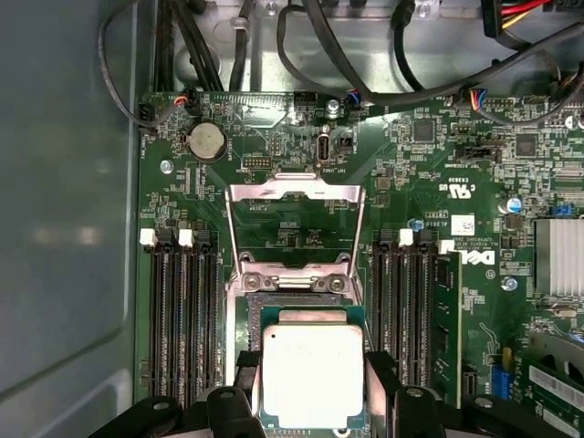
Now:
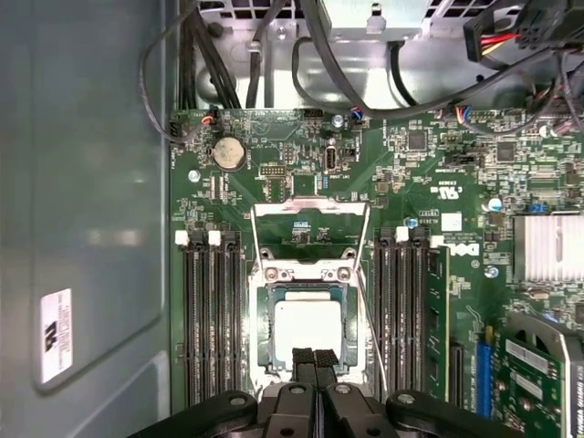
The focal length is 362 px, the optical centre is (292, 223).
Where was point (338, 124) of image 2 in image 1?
[333, 110]
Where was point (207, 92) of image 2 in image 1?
[187, 74]
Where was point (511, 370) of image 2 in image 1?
[536, 403]
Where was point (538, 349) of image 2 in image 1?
[572, 379]
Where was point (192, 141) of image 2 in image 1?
[165, 128]
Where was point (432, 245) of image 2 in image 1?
[441, 252]
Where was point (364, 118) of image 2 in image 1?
[363, 104]
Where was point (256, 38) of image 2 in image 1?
[243, 14]
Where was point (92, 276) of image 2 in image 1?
[14, 278]
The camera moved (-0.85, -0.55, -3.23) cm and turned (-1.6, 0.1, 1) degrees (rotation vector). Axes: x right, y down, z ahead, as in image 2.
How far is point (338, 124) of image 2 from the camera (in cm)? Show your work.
Match in image 1: (333, 110)
Lens distortion: small
Without the rotation = (333, 110) rotated by (1.6, -0.1, -1) degrees = (331, 98)
Shift in y = 98 - 124 = -26 px
Pixels from centre = 98 - 223 = -125 px
Depth = (focal length * move down - pixels from centre * move ahead) / shift = (362 * (-0.55) - (-125) * (-3.23)) / (-26) = (-199.1 - 403.75) / (-26) = -602.85 / (-26) = 23.2 cm
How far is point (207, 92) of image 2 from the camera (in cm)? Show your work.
Match in image 1: (187, 74)
Lens distortion: small
Without the rotation = (187, 74) rotated by (1.6, -0.1, -1) degrees = (182, 64)
Shift in y = 64 - 92 = -28 px
Pixels from centre = 64 - 223 = -159 px
Depth = (focal length * move down - pixels from centre * move ahead) / shift = (362 * (-0.55) - (-159) * (-3.23)) / (-28) = (-199.1 - 513.57) / (-28) = -712.67 / (-28) = 25.5 cm
